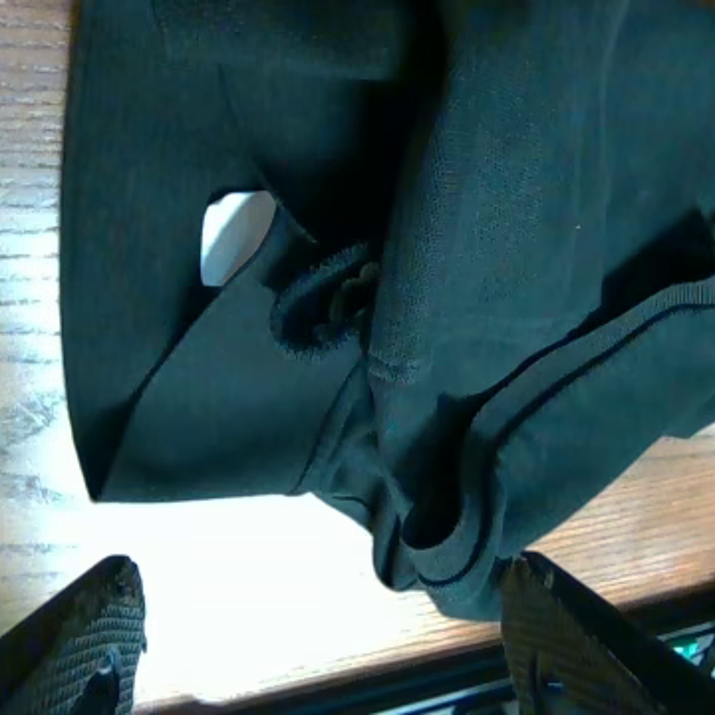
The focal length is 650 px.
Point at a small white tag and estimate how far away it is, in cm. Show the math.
Location: (237, 215)
Opposite edges: (238, 193), (238, 269)
Apparent size = 269 - 193 = 76 px
Actual size ≈ 2.2 cm
Depth = focal length * actual size / apparent size = 650 * 2.2 / 76 = 18.8 cm
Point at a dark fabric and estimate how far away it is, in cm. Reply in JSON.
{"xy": [612, 229], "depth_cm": 22.5}
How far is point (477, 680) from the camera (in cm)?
33.7
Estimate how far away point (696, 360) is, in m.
0.258
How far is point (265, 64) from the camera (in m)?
0.167
